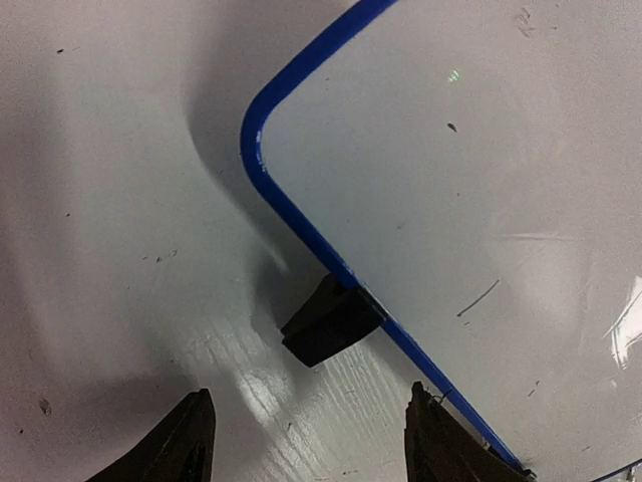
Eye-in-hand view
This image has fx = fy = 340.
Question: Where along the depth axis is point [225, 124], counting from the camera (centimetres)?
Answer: The depth is 12.0 cm.

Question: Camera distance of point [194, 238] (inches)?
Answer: Estimated at 4.2 in.

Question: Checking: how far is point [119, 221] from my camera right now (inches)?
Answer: I'd estimate 3.8 in.

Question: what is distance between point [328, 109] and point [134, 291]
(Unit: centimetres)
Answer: 10.6 cm

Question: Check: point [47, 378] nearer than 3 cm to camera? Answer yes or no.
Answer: no

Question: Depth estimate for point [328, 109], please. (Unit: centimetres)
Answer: I'd say 14.2 cm.

